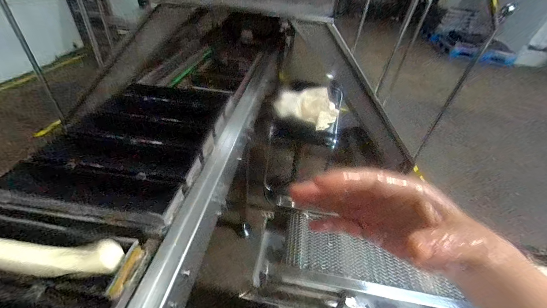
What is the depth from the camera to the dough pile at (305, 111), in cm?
129.7
